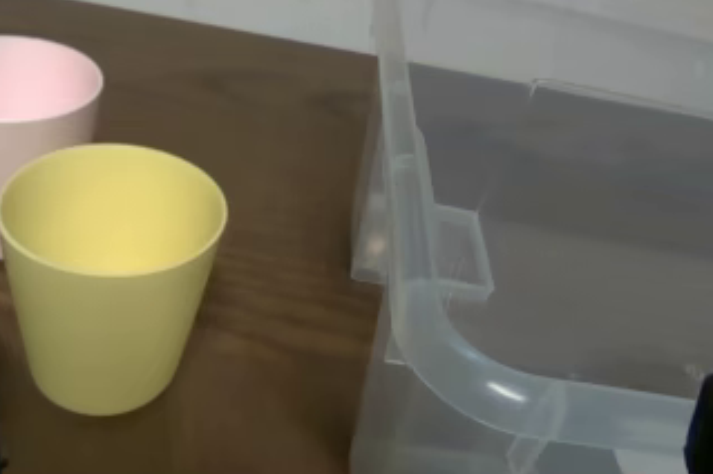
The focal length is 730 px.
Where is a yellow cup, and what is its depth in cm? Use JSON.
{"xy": [112, 213], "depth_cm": 29.3}
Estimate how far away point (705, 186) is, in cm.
42.7
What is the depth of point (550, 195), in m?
0.430
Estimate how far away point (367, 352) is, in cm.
33.5
